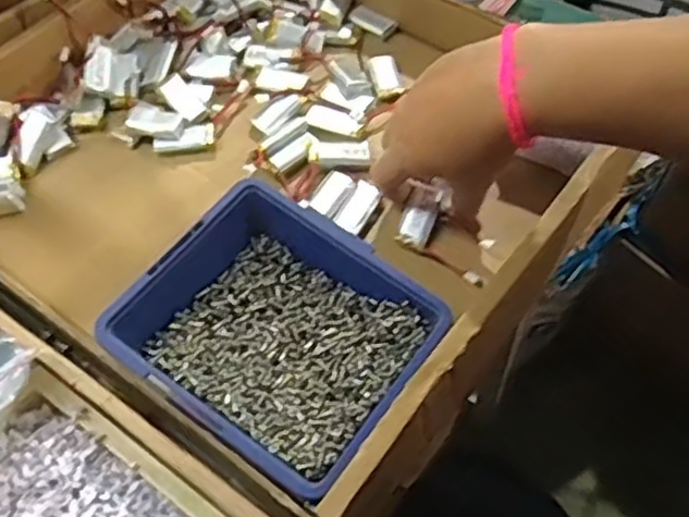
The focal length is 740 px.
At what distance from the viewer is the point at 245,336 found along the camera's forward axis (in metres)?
0.399

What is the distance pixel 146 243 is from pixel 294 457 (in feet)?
0.606

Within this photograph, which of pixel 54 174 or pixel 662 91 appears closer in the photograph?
pixel 662 91

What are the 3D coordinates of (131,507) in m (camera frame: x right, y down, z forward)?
(-0.101, 0.118, 0.355)

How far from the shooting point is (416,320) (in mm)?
386

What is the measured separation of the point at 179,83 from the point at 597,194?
0.298 metres

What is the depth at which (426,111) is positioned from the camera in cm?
38.8

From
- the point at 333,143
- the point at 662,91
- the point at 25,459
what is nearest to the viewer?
the point at 662,91

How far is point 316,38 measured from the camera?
1.833 ft

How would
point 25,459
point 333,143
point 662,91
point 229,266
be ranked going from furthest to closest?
point 333,143 → point 229,266 → point 25,459 → point 662,91

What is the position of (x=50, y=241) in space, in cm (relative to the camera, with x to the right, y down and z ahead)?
(-18.6, -1.1, 48.1)

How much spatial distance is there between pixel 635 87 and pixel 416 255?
6.81 inches

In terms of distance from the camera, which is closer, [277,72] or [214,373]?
[214,373]

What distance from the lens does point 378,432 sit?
339 mm

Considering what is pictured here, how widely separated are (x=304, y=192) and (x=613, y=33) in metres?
0.212

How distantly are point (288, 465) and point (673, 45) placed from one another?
0.257 meters

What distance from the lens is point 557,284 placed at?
3.251 ft

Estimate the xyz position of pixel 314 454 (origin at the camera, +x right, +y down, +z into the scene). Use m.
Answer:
(-0.014, 0.093, 0.350)

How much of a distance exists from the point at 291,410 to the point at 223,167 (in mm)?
202

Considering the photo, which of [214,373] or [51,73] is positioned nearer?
[214,373]

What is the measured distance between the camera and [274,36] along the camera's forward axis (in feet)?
1.815

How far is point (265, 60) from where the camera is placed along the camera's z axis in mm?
550

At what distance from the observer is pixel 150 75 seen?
548 mm
